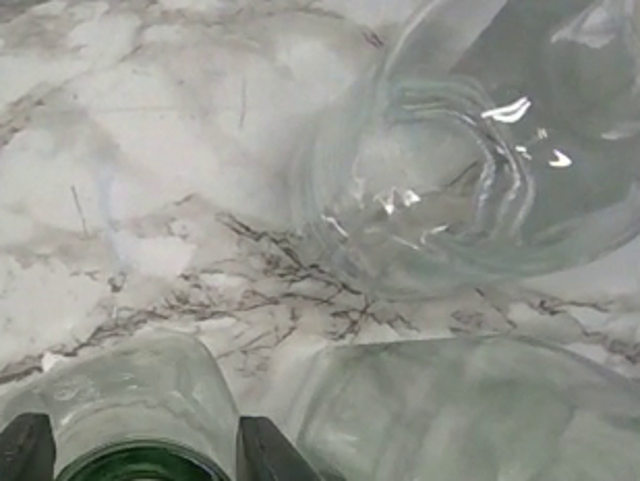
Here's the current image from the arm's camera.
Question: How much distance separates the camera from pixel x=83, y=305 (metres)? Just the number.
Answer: 0.366

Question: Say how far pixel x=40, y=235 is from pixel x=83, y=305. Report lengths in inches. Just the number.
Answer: 1.4

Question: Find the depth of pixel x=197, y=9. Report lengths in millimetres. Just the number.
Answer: 393

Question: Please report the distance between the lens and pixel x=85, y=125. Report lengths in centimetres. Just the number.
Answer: 37.6

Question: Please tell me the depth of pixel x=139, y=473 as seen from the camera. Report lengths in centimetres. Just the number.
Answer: 11.9

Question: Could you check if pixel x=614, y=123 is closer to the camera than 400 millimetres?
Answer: Yes

